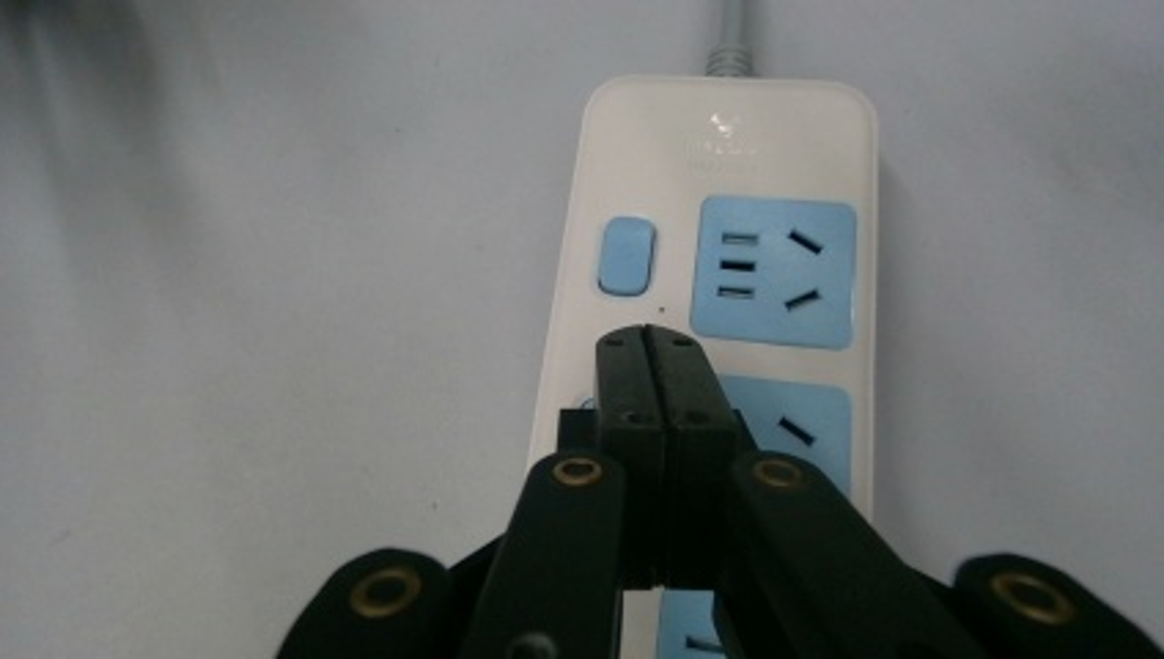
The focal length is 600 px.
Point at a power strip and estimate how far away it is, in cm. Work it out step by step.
Position in the image: (720, 237)
Opposite edges: (561, 255), (874, 301)
Size in the image = √((874 - 561)² + (301 - 255)²) = 316 px
Real size ≈ 6.9 cm
Depth = focal length · real size / size in the image = 600 · 6.9 / 316 = 13.1 cm
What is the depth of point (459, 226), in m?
0.178
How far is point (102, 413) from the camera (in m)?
0.178
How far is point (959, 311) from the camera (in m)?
0.152
